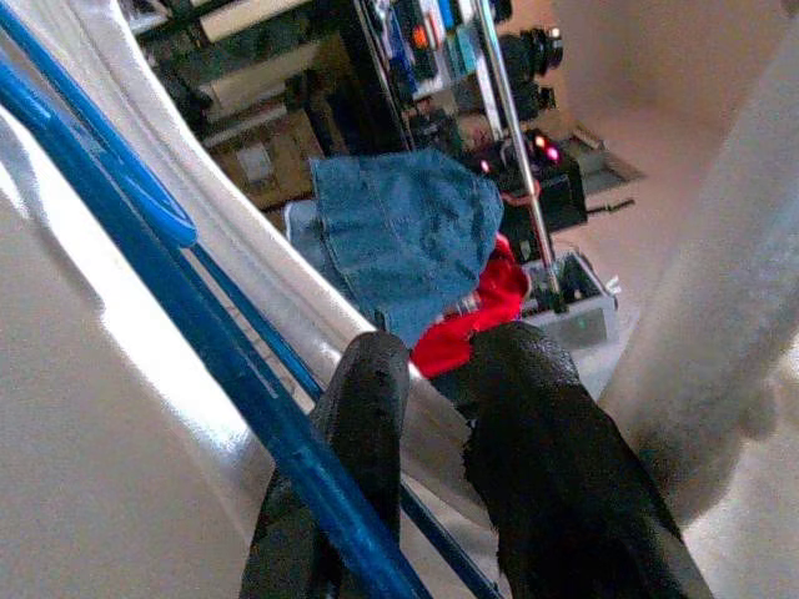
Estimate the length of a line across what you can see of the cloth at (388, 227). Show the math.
True size ≈ 36.2 cm
Opposite edges: (313, 184), (479, 280)
Apparent size = √((479 − 313)² + (280 − 184)²) = 192 px
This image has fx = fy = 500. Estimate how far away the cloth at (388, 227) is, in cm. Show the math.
Distance = focal length × true size / apparent size = 500 × 36.2 / 192 = 94.3 cm
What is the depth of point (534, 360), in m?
0.074
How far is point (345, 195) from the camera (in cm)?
93.9
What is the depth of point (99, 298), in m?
0.102
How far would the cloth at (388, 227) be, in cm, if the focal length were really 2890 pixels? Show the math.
Distance = focal length × true size / apparent size = 2890 × 36.2 / 192 = 544.9 cm
